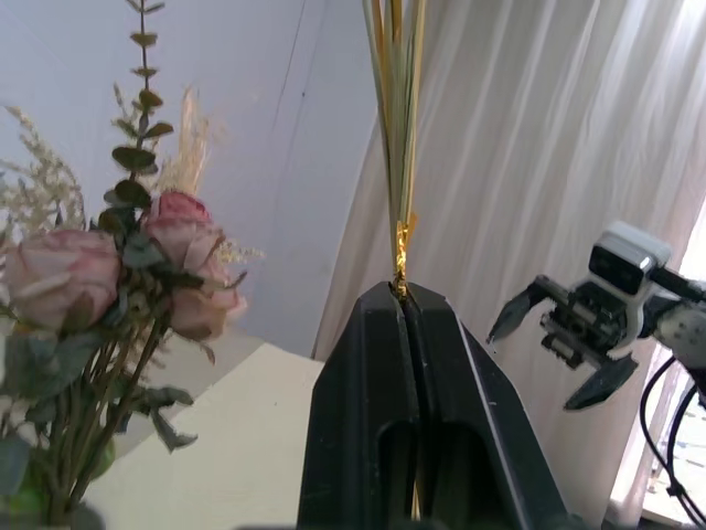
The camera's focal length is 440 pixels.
Question: How far back from the lens is point (505, 139)?
A. 515.9 centimetres
B. 280.1 centimetres
C. 82.5 centimetres
D. 152.1 centimetres
Answer: D.

Question: Camera-to-point (151, 337) range?
A. 36.1 centimetres
B. 12.0 centimetres
C. 62.5 centimetres
D. 20.8 centimetres
Answer: D.

Question: Can you tell how far point (374, 331) is from the camera?
A. 7.2 centimetres
B. 15.4 centimetres
Answer: A.

